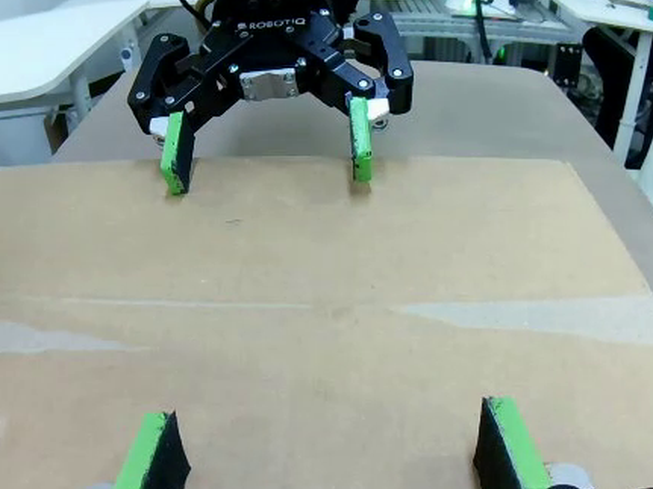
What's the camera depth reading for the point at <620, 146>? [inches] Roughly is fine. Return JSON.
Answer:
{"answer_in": 66}
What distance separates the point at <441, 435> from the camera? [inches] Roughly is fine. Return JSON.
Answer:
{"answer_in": 6}
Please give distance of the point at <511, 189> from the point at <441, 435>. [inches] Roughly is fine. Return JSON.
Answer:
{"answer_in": 6}
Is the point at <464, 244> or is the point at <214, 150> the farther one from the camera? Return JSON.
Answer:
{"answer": "point at <214, 150>"}
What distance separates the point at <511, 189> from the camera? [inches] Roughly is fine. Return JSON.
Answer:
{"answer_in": 11}
